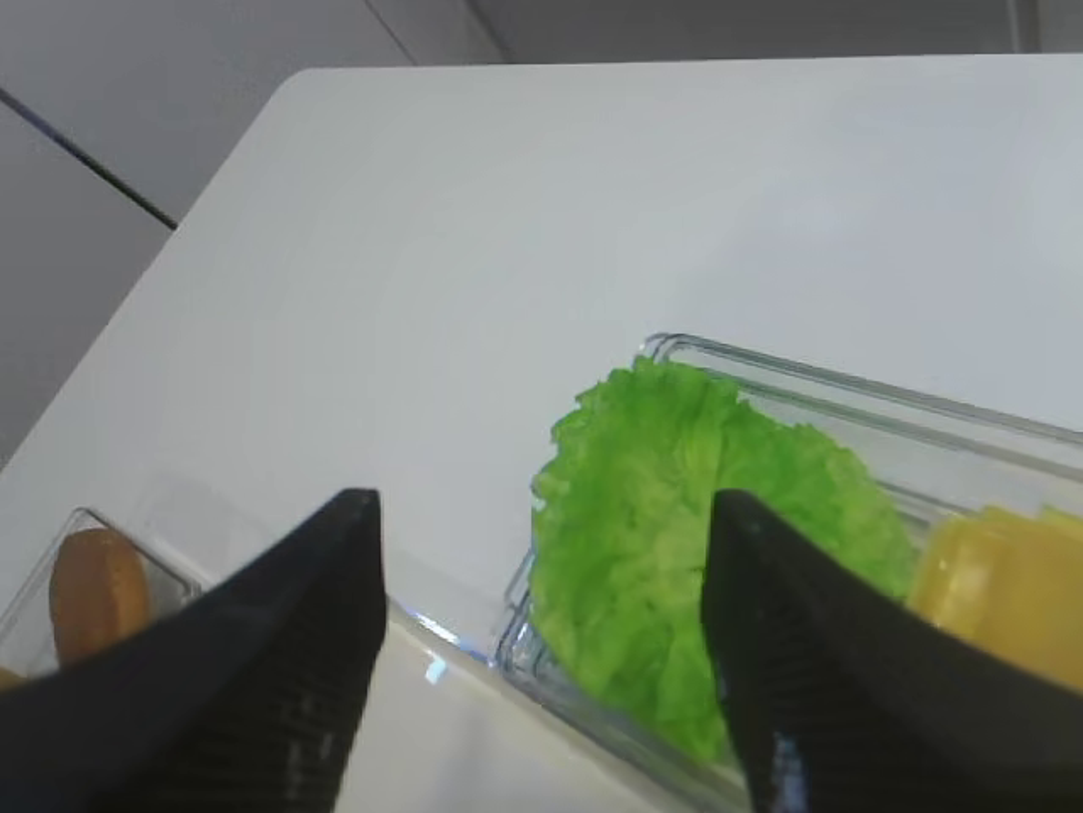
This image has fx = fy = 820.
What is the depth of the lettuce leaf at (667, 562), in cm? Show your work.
Real size ~ 12.3 cm
Edge pixels: (559, 660), (815, 429)
Size in the image = sqrt((815 - 559)**2 + (660 - 429)**2) = 345 px
Depth = focal length * real size / size in the image = 820 * 12.3 / 345 = 29.2 cm
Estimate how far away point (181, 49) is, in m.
1.006
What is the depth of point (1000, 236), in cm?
34.3
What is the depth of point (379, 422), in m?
0.465
